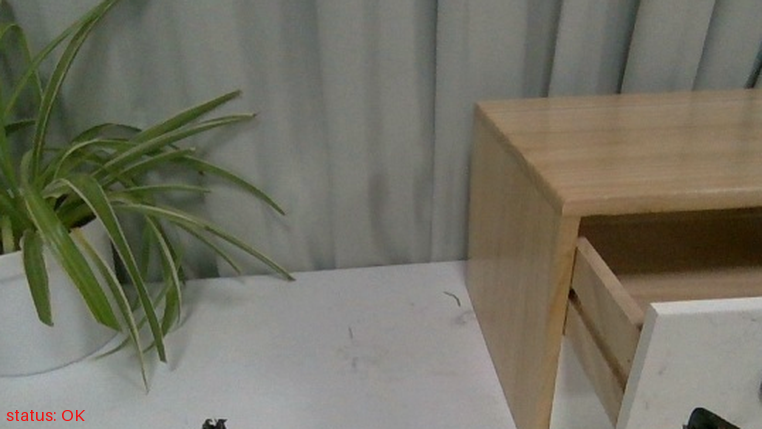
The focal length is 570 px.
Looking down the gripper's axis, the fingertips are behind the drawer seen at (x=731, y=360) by thirteen centimetres.
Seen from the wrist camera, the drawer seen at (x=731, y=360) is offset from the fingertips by fifteen centimetres to the right.
